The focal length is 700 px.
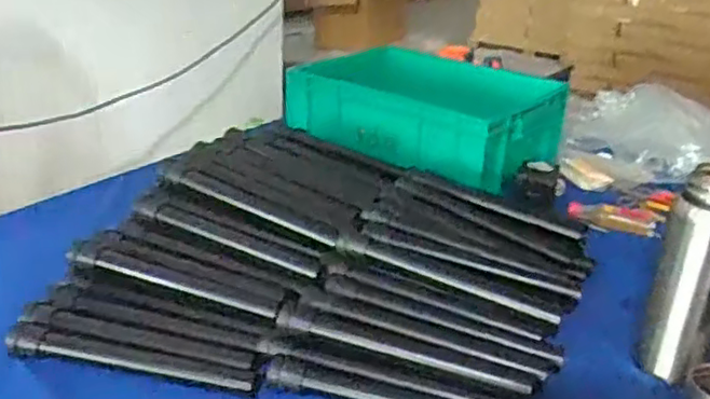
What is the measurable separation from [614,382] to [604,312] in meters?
0.13

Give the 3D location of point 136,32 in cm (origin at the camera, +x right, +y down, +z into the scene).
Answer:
(-44.2, -33.7, 141.7)

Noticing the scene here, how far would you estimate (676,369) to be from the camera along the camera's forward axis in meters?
0.71

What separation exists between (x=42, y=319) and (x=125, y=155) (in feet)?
2.48

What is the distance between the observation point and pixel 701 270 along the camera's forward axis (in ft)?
2.20

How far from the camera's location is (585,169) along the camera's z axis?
1158mm

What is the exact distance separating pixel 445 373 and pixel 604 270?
342 millimetres

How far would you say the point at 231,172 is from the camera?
88.4 centimetres

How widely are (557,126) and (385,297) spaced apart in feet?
2.02

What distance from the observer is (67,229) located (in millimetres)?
1061

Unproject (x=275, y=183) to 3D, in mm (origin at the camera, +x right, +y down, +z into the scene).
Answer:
(-99, -20, 875)

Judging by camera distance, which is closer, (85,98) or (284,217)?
(284,217)

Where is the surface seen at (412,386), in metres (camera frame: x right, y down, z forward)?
(0.054, 0.176, 0.659)

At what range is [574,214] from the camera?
105.6 cm

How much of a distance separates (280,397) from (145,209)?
31.0 cm

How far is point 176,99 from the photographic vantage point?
1.51m

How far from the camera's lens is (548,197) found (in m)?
1.08

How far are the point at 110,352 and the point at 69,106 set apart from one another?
30.16 inches

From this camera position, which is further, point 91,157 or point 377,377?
point 91,157

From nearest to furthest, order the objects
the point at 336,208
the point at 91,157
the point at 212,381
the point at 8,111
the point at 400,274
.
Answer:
the point at 212,381, the point at 400,274, the point at 336,208, the point at 8,111, the point at 91,157

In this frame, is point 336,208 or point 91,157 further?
point 91,157

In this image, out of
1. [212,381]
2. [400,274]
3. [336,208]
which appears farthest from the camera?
[336,208]

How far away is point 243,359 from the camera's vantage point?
26.72 inches
